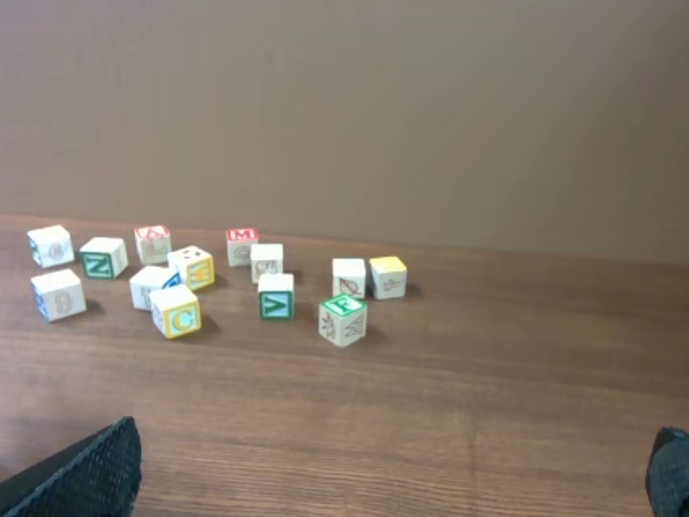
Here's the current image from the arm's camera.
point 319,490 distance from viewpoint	31.2 centimetres
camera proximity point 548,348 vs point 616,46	point 548,348
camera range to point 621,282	56.2 centimetres
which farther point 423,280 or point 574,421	point 423,280
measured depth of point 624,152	56.3 centimetres
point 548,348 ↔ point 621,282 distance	18.5 centimetres
